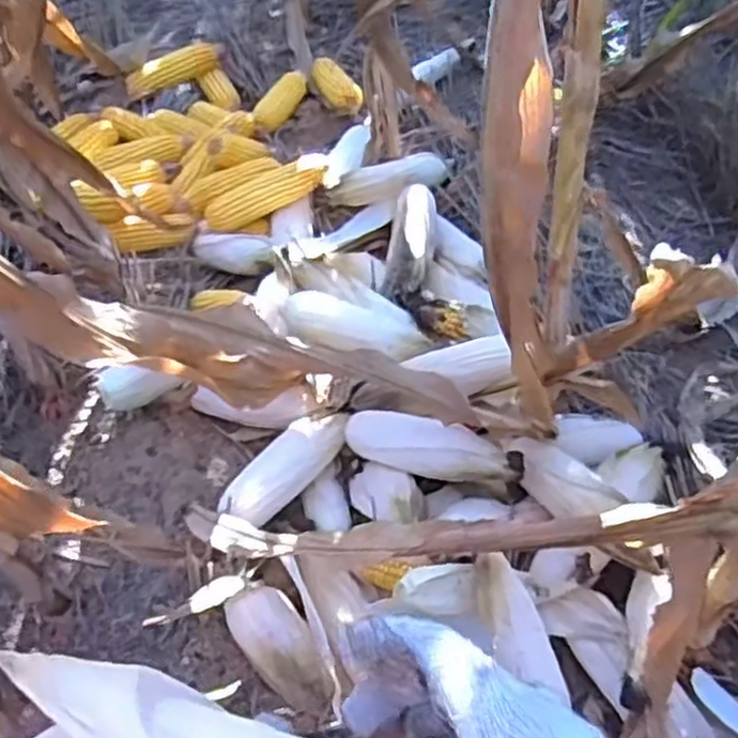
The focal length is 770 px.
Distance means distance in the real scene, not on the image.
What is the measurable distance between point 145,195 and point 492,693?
105.4 centimetres

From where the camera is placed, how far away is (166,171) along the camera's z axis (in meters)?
1.241

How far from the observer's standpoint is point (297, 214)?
1.213 meters

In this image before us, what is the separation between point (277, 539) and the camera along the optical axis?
775 millimetres

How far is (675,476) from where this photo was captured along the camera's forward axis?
0.824 m

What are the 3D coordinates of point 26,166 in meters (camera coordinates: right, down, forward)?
(-0.429, -0.254, 0.965)

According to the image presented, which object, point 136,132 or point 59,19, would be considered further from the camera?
point 136,132

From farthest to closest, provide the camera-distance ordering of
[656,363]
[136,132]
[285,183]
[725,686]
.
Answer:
[136,132] > [285,183] > [656,363] > [725,686]

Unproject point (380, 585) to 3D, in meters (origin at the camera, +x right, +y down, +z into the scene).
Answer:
(0.012, 0.229, 0.815)

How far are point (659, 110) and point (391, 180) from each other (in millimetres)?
471

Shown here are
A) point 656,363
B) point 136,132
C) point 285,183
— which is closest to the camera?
point 656,363

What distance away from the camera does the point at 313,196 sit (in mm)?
1221

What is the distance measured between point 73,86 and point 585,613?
1.318 meters

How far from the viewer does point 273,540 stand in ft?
2.539

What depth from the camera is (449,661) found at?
1.021 feet

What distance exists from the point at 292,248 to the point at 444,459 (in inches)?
15.79

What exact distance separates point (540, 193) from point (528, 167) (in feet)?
0.064

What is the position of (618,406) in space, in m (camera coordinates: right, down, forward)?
(0.290, 0.044, 0.888)

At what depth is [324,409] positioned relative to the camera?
0.926 m

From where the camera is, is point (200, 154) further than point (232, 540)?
Yes

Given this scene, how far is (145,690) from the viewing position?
1.075ft

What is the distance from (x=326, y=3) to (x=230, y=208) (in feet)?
2.313

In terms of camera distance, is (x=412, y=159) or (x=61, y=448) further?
(x=412, y=159)
